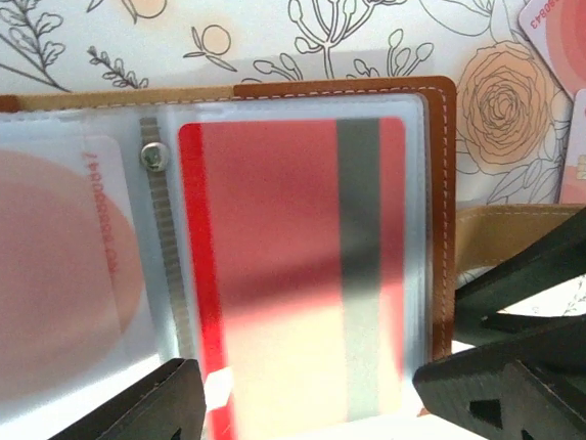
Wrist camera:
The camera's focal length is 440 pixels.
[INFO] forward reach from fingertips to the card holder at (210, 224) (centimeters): 2.1
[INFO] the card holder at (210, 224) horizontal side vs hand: left
